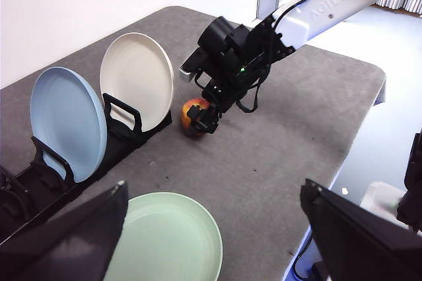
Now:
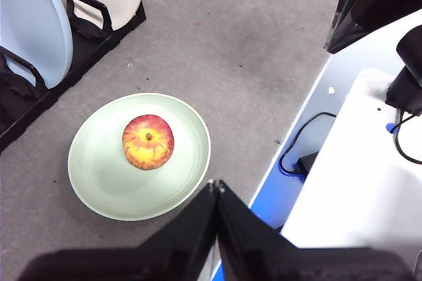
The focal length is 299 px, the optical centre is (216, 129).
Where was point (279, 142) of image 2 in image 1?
[291, 253]
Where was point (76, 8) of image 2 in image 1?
[113, 111]
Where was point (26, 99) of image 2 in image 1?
[53, 190]
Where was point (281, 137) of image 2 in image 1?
[293, 248]
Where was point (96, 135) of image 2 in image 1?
hidden
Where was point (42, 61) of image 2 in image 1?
[75, 157]
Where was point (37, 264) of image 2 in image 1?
on the gripper
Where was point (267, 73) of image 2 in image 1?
[280, 179]
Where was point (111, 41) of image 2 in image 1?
[138, 141]
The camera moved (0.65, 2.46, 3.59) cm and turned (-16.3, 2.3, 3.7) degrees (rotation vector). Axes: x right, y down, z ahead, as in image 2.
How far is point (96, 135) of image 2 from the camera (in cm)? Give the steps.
In image 1: hidden, so can't triangulate
Estimated depth ≈ 45.5 cm
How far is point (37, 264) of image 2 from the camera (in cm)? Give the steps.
In image 1: it moves with the camera, so can't triangulate
Estimated depth ≈ 5.4 cm
